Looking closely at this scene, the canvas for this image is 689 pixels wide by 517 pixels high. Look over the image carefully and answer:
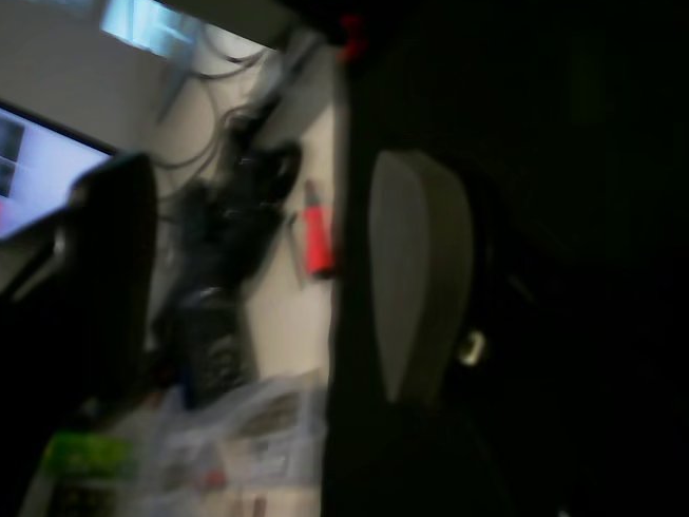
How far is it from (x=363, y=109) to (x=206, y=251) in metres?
0.256

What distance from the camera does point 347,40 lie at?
0.580m

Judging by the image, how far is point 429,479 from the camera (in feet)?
1.024

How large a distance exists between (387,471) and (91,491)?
0.594 metres

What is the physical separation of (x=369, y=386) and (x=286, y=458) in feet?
0.318

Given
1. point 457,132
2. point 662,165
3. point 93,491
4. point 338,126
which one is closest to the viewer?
point 662,165

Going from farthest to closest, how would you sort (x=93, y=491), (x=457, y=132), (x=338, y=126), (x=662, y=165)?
(x=93, y=491), (x=338, y=126), (x=457, y=132), (x=662, y=165)

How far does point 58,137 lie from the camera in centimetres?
77.9

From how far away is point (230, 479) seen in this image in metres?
0.472

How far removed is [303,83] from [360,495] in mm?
480

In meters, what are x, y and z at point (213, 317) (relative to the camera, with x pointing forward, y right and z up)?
(0.601, -0.139, -0.062)

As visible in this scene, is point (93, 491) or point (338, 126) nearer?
point (338, 126)

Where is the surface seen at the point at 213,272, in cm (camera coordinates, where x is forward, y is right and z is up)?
(62.0, -14.4, -1.6)

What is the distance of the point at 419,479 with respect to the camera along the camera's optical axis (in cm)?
31.8

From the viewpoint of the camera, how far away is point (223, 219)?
2.096ft

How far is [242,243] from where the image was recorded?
603 mm

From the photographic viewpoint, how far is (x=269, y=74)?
75.7 cm

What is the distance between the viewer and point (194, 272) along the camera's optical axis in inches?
25.72

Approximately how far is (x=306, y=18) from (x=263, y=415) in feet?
1.327

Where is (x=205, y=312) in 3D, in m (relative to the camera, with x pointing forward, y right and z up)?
(0.606, -0.150, -0.058)

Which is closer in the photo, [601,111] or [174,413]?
[601,111]

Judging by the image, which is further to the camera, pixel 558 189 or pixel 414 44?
pixel 414 44

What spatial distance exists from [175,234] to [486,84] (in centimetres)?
49.9
